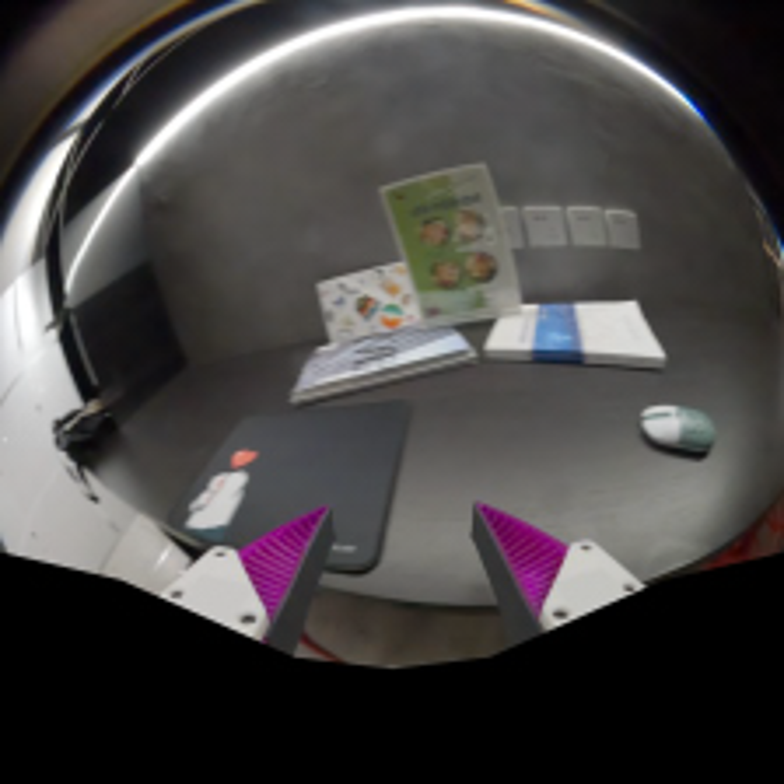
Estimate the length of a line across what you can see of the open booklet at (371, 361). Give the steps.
Actual size ≈ 30.8 cm
Endpoints: (297, 378), (465, 340)
Size in the image = sqrt((465 - 297)^2 + (378 - 340)^2) = 172 px
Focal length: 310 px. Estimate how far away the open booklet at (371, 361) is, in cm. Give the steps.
Depth = focal length * actual size / size in the image = 310 * 30.8 / 172 = 55.5 cm
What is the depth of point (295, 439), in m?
0.39
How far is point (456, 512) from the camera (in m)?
0.24
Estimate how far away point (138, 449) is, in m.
0.49
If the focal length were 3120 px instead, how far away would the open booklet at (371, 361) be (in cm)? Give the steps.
Depth = focal length * actual size / size in the image = 3120 * 30.8 / 172 = 558.7 cm
